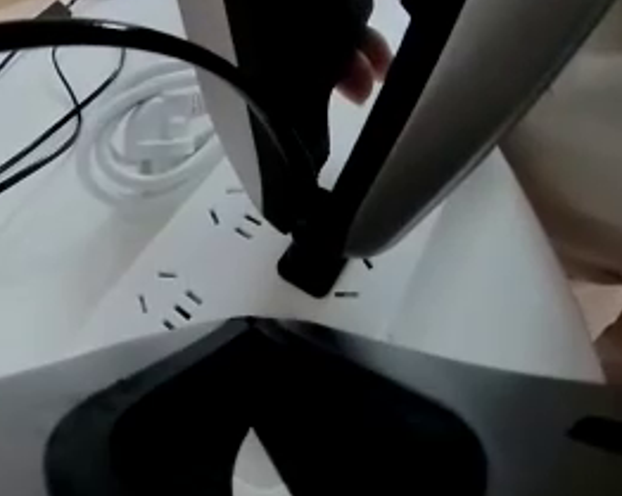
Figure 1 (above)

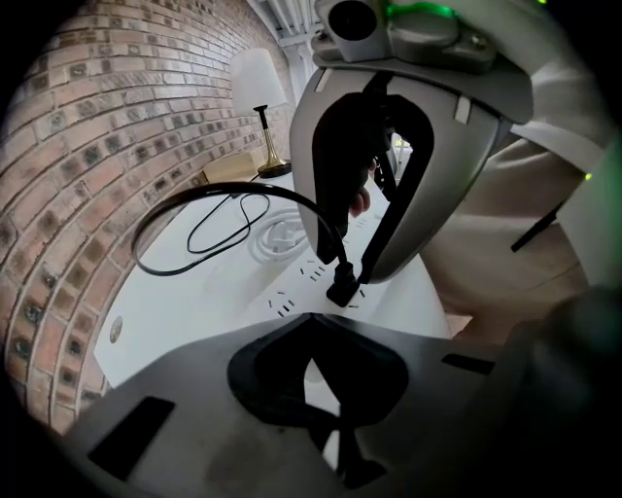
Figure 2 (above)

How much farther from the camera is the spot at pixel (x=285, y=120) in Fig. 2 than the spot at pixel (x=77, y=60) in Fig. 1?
57.5 inches
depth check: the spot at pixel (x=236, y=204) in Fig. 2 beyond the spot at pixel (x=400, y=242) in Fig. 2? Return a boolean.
true
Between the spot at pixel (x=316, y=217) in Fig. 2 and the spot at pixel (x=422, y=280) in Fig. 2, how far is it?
5.5 inches
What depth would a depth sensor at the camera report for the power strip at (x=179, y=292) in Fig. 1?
4.9 inches
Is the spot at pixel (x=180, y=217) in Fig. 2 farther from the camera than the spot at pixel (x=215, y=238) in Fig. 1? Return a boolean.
true
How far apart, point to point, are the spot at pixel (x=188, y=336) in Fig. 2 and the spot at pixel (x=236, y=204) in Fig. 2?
11.7 inches
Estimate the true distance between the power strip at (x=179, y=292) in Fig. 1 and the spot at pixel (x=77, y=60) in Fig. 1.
10.5 inches
